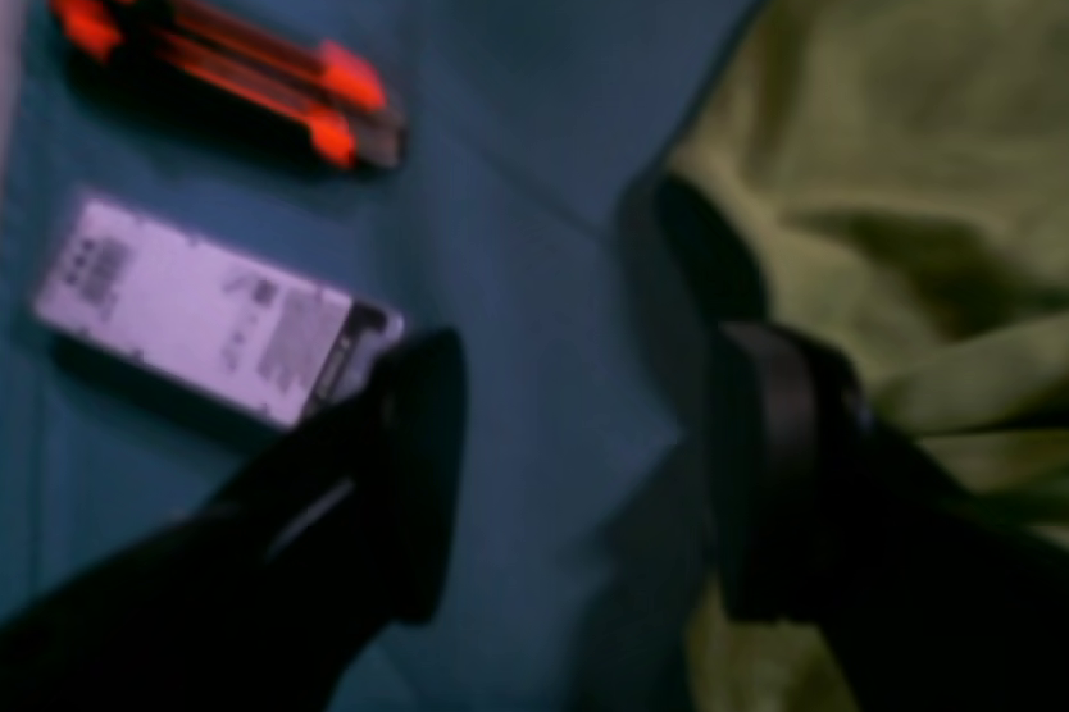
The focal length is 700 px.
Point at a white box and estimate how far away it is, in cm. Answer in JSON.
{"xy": [209, 313], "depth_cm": 22.4}
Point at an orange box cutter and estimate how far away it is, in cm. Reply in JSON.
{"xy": [224, 63], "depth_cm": 23.8}
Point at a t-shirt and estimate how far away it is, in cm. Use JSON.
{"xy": [1058, 206], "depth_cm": 20.1}
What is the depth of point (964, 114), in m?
0.211
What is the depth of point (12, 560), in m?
0.238
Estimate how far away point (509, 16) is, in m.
0.238
